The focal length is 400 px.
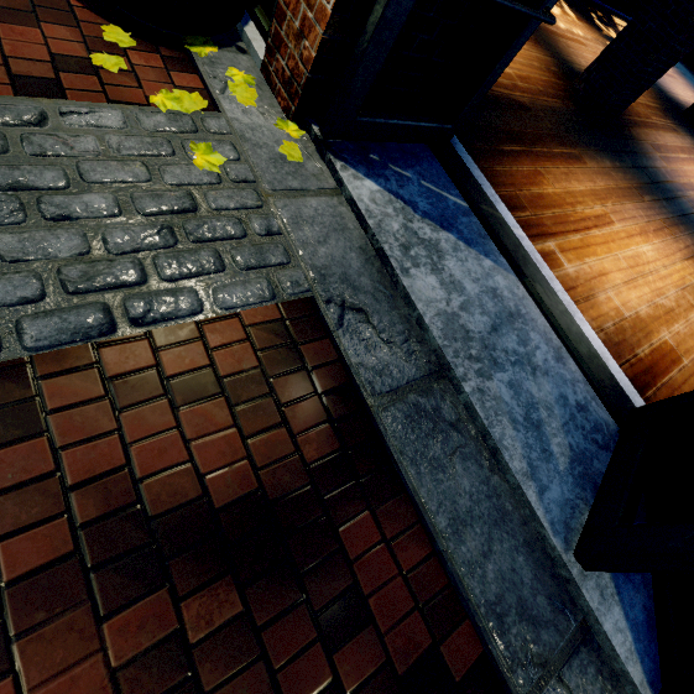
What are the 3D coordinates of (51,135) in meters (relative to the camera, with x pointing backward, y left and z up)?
(-1.68, 1.32, 0.94)

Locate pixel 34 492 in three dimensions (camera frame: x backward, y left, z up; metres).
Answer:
(-1.17, 0.95, -0.44)

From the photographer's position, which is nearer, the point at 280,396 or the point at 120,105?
the point at 280,396

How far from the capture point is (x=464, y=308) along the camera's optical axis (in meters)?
2.33

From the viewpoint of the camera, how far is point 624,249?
3805 mm

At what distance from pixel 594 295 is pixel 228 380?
9.54ft

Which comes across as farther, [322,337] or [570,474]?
[570,474]

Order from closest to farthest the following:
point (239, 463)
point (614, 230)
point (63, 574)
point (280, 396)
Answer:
1. point (63, 574)
2. point (239, 463)
3. point (280, 396)
4. point (614, 230)

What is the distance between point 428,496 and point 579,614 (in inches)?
34.3

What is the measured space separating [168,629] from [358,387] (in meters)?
1.10

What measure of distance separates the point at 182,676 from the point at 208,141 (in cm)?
229

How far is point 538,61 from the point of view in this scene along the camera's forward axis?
5472 millimetres

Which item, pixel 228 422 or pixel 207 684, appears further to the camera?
pixel 228 422

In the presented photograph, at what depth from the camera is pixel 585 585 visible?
1.84 meters

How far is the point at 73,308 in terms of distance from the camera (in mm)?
1420

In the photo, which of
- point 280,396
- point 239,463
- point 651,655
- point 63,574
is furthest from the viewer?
point 651,655

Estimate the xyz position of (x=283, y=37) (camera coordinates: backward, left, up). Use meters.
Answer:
(-2.31, 0.38, 1.86)

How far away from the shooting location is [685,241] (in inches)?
184

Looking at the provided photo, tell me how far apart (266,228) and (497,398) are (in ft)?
4.91

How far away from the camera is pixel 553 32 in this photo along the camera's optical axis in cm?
664

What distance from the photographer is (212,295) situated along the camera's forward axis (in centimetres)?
170

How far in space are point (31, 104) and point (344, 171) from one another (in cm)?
158

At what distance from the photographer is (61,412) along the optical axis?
129 cm
